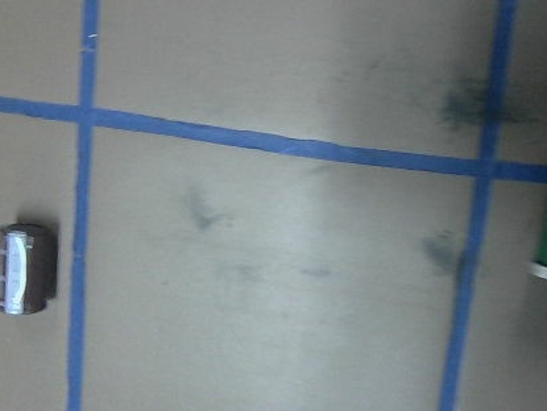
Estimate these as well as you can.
### How much more remote from the camera is the point at (20,96) than the point at (443,3)?
around 5.3 centimeters

### Distance of the point at (34,281) from the lens?
around 39.4 centimeters

### What's the camera depth reading for the point at (183,11)?
around 36.9 centimeters

### From where the camera stands, is the point at (473,7) or the point at (117,290) closer?
the point at (473,7)

### The point at (178,333) is how far from the camera?
around 40.1 centimeters

### If you stretched a string from the point at (34,281) straight to the point at (178,333), how long would it be?
around 9.6 centimeters

